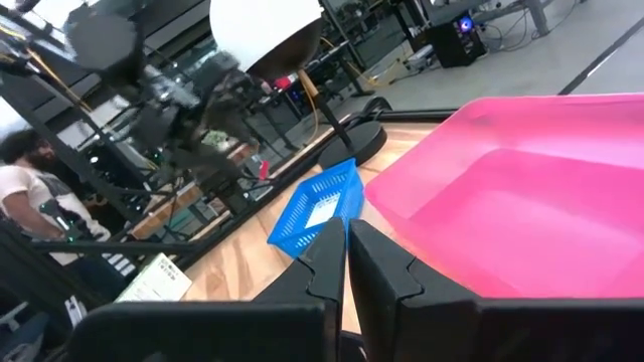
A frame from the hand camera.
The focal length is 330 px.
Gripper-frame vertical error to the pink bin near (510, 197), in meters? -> down by 0.077 meters
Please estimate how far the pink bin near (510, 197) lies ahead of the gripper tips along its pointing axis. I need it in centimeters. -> 20.5 centimeters
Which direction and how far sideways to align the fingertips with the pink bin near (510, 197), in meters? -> right by 0.180 meters
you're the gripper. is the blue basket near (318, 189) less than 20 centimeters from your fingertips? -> no
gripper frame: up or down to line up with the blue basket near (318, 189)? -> down
